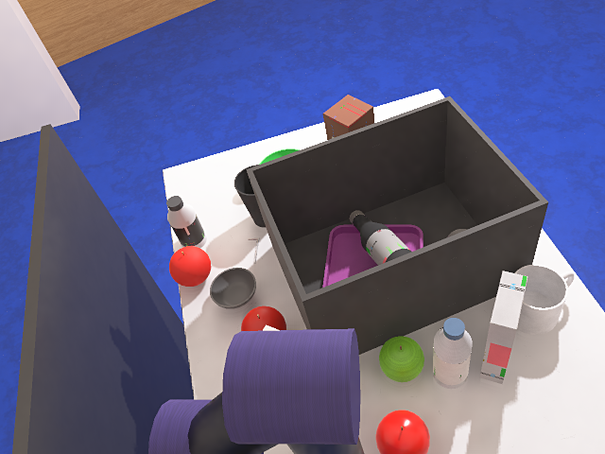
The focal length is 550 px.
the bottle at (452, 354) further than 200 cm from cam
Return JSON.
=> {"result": false}
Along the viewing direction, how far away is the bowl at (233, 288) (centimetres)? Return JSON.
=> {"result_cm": 107.9}
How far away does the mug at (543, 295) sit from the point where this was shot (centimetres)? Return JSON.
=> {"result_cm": 95.2}
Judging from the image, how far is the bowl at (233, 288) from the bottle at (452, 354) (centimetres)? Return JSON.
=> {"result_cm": 45.8}
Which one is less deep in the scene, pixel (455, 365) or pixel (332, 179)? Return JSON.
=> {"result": "pixel (455, 365)"}
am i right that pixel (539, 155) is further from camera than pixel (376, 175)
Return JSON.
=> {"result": true}
